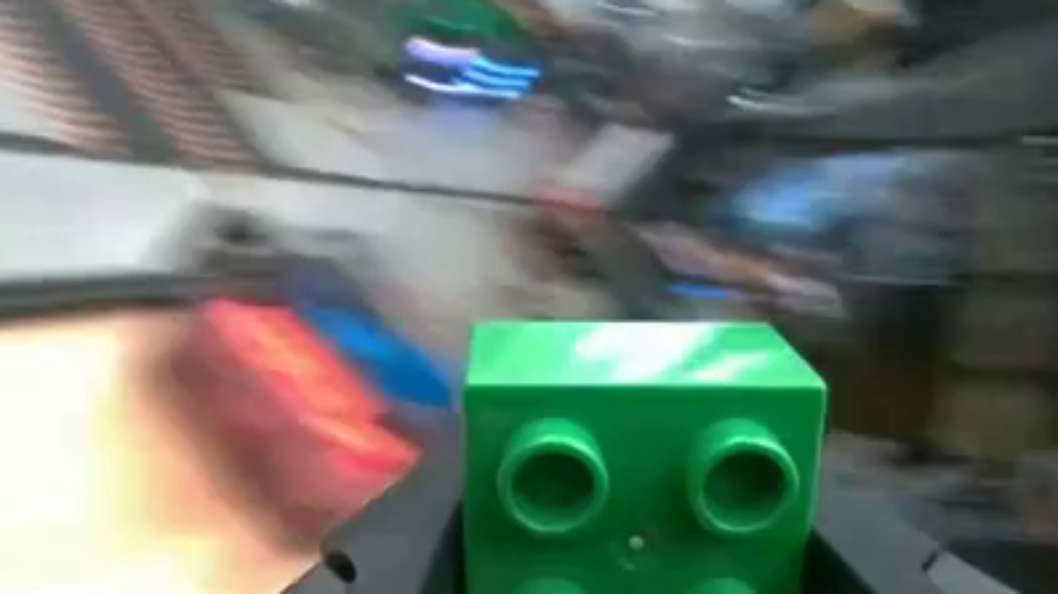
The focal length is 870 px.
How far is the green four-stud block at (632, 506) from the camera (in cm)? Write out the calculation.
Actual size ≈ 3.2 cm
Edges: (465, 506), (814, 506)
Size in the image = 814 - 465 = 349 px
Distance from the camera = focal length * actual size / size in the image = 870 * 3.2 / 349 = 8.0 cm
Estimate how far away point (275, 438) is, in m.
0.53
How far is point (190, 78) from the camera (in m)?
3.10
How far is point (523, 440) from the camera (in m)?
0.08
